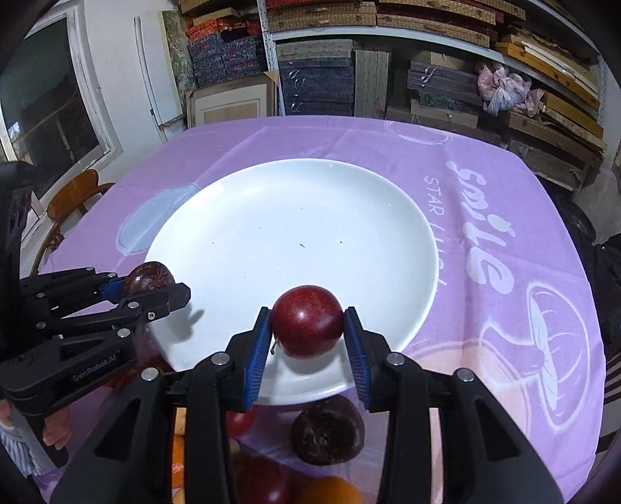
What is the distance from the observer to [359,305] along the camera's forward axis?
0.175 metres

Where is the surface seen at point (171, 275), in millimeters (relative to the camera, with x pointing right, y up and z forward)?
(-98, -15, 154)

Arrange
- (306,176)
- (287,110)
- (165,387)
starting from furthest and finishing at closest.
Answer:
(287,110)
(306,176)
(165,387)

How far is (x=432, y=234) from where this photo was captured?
0.571 ft

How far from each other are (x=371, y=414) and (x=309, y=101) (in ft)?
4.398

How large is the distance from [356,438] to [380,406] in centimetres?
7.1

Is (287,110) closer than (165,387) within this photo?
No

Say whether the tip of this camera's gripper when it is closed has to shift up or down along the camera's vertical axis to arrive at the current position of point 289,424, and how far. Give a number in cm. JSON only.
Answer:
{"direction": "down", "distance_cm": 7.5}

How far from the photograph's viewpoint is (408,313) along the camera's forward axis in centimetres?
14.2

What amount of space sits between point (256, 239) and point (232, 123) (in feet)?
1.634

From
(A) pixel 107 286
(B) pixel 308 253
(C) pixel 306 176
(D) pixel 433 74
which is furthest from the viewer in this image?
(D) pixel 433 74

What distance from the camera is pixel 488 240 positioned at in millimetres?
211

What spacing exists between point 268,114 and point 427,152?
3.374 feet

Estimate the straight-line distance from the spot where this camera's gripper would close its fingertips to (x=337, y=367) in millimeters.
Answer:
37

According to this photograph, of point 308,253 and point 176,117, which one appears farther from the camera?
point 176,117

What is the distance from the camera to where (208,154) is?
427mm

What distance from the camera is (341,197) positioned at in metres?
0.252

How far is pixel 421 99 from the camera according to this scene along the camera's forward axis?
0.847 meters

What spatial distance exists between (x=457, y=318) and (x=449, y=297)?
20mm

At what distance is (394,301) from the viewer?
165 mm

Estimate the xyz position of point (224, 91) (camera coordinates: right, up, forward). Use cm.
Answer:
(-47.3, 94.9, 108.1)

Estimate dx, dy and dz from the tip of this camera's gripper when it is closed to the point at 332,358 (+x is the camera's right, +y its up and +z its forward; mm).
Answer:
(16, -29, 13)

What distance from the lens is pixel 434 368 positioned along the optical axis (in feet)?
0.459

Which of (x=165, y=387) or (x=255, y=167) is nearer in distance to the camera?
(x=165, y=387)

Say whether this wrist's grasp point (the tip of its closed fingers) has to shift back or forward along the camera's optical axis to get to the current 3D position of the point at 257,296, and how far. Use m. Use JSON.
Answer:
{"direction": "forward", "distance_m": 0.061}

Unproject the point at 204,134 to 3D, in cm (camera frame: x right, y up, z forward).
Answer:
(-26.8, 32.0, 53.1)

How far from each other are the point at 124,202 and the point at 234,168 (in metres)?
0.248
